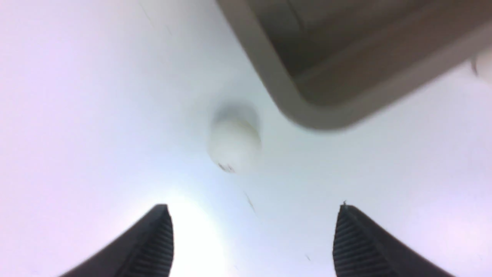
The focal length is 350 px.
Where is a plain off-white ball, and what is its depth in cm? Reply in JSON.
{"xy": [235, 141], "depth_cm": 27.4}
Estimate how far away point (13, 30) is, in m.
0.26
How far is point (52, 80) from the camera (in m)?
0.26
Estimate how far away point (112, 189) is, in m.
0.27
